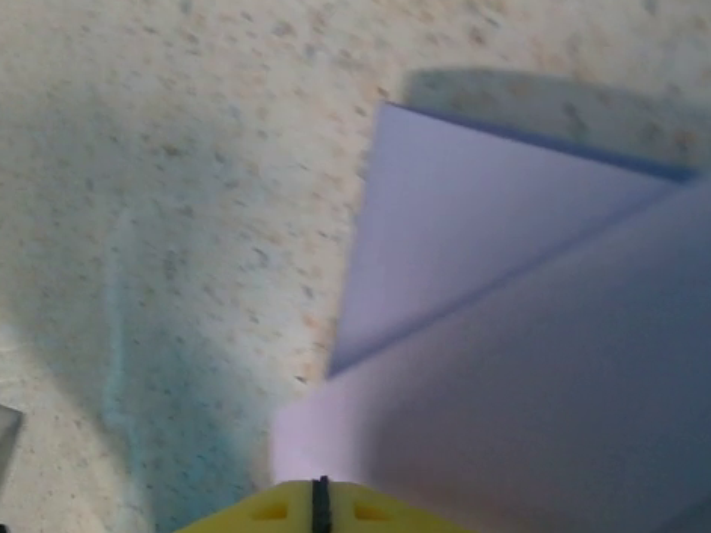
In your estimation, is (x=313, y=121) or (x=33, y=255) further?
(x=33, y=255)

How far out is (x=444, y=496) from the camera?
0.347 feet

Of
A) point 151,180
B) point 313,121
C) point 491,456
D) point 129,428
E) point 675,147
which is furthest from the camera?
point 129,428

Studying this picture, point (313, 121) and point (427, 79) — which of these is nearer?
point (427, 79)

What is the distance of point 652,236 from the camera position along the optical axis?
8.0cm

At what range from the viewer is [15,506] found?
337 mm

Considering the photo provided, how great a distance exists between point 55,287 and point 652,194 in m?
0.240

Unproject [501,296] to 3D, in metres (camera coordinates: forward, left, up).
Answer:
(0.096, -0.023, -0.005)

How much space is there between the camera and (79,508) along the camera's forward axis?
0.829 feet

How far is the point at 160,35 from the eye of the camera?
0.167 metres

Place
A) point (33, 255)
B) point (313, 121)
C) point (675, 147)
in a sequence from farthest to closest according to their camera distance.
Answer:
point (33, 255)
point (313, 121)
point (675, 147)

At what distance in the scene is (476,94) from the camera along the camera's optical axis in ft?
0.320

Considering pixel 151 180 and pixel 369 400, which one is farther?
pixel 151 180

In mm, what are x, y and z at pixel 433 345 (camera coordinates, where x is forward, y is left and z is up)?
(106, -14, -14)

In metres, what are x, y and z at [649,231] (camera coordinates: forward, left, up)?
(0.081, -0.039, 0.005)

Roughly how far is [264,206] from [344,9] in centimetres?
4.6

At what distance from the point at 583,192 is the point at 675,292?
18 mm

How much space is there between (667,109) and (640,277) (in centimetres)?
2.2

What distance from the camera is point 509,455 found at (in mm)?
96

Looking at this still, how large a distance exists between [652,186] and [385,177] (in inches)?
1.83

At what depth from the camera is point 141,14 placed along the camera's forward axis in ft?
0.571

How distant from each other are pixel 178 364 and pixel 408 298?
0.307 feet

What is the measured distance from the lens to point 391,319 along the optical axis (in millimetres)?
113
